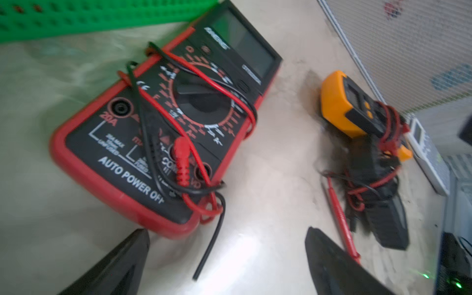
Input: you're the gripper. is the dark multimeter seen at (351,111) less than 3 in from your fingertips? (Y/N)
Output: N.
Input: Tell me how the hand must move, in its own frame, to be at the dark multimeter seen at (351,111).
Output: Right: 5.6 in, up: 1.3 in and forward: 4.8 in.
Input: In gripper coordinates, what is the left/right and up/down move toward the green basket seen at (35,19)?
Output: Left: 4.5 in and up: 4.2 in.
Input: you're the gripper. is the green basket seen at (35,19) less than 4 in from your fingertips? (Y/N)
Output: N.
